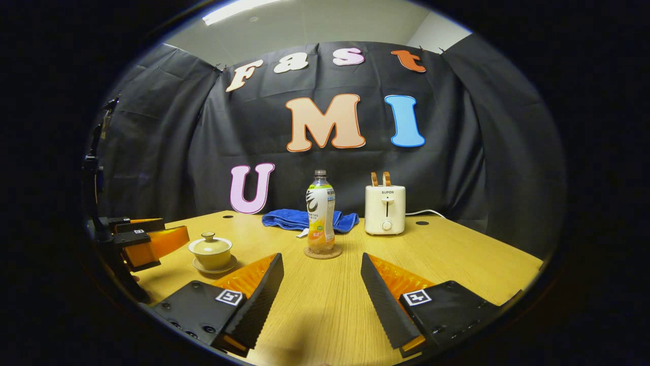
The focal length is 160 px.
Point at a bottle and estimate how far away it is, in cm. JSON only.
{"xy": [320, 212], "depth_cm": 37.5}
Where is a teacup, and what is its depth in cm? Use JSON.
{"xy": [211, 252], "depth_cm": 22.3}
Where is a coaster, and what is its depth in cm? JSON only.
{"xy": [329, 254], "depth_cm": 37.0}
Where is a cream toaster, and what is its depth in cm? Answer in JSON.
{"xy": [385, 209], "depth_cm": 47.8}
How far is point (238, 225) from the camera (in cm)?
60.1
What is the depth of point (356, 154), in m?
0.78
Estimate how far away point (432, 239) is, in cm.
40.9
